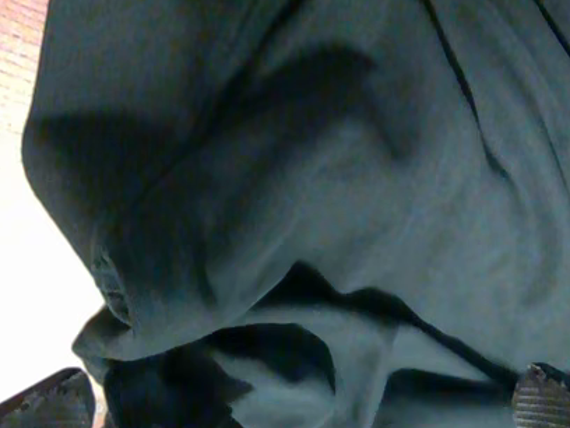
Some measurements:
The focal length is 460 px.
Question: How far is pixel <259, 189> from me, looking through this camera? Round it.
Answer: 18cm

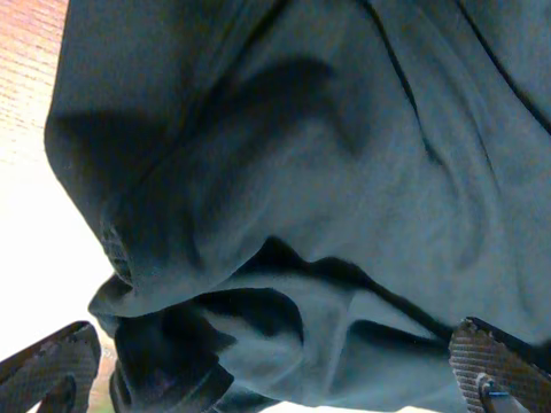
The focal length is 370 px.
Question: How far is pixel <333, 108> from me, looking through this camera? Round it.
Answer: 18cm

